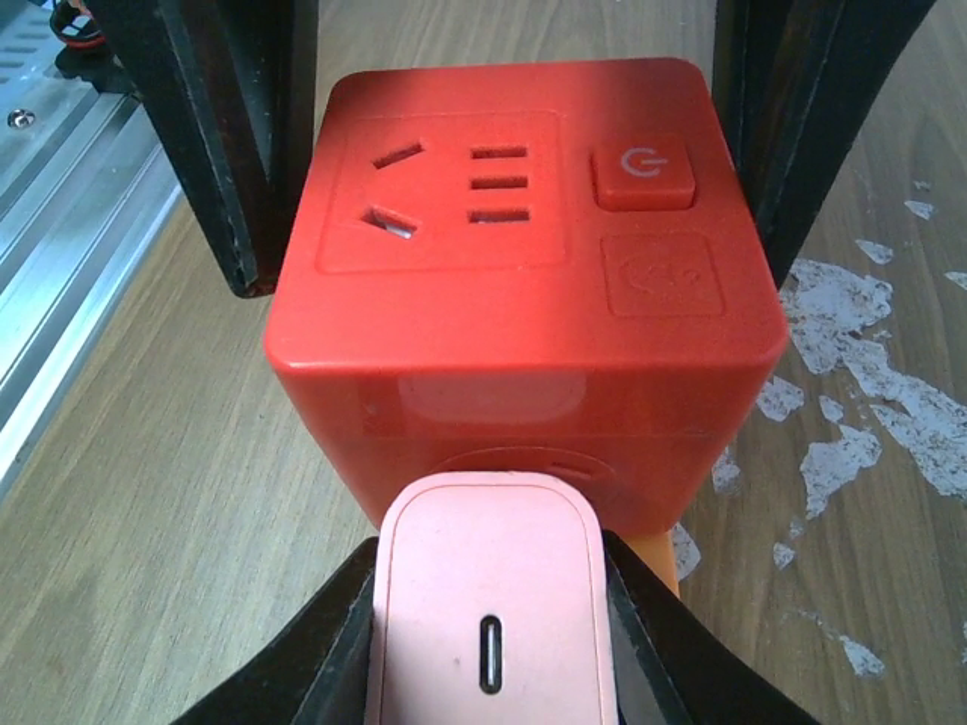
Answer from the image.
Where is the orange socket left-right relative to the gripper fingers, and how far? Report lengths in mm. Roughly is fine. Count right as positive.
4

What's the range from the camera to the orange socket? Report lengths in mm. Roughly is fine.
68

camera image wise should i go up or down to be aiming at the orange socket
up

